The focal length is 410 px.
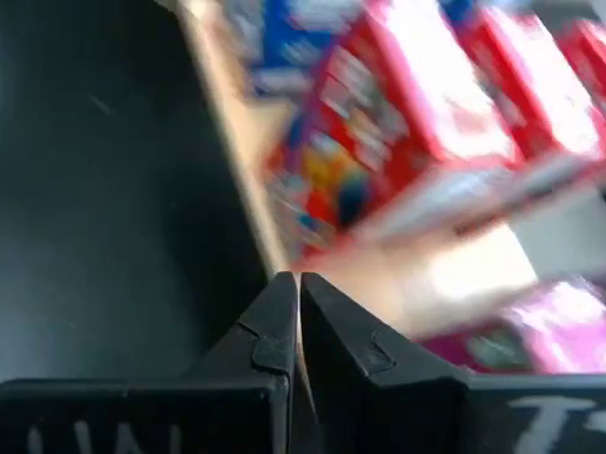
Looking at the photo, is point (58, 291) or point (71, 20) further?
point (71, 20)

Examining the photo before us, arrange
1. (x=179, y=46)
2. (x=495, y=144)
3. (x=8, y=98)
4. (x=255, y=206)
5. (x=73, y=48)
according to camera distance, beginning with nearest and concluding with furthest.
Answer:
1. (x=495, y=144)
2. (x=255, y=206)
3. (x=8, y=98)
4. (x=73, y=48)
5. (x=179, y=46)

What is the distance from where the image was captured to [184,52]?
435 millimetres

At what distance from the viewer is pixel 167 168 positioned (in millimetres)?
377

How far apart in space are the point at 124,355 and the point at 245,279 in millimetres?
119

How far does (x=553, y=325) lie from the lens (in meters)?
0.12

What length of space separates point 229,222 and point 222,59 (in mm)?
160

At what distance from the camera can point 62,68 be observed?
1.210 ft

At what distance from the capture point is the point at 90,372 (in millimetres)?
292

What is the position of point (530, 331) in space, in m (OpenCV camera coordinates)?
(0.064, 0.029, 0.121)

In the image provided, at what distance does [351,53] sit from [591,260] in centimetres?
221.1

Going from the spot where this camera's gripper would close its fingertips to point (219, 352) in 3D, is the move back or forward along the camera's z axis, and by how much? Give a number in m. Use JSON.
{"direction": "back", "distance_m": 0.045}

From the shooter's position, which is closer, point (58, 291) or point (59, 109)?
point (58, 291)

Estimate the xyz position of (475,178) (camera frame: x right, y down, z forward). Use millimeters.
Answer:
(65, -18, 162)

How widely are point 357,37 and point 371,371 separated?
0.418 ft

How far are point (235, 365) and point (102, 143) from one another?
1.171ft

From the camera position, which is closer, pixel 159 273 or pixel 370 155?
pixel 370 155

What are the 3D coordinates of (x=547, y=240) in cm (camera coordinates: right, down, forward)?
(105.5, 5.8, 188.0)

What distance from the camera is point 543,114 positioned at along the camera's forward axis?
16.9cm

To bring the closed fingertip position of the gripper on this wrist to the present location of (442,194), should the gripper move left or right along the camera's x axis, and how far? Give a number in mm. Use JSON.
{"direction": "right", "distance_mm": 55}

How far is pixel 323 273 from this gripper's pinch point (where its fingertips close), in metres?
0.13

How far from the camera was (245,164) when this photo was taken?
244 millimetres

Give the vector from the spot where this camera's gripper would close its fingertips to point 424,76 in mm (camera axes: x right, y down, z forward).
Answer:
(40, -69, 32)

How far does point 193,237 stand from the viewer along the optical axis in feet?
1.20

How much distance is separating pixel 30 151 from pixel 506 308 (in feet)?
1.20

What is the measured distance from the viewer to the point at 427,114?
13.6 centimetres

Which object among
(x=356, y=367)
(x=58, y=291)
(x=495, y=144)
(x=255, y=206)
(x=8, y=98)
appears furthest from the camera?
(x=8, y=98)
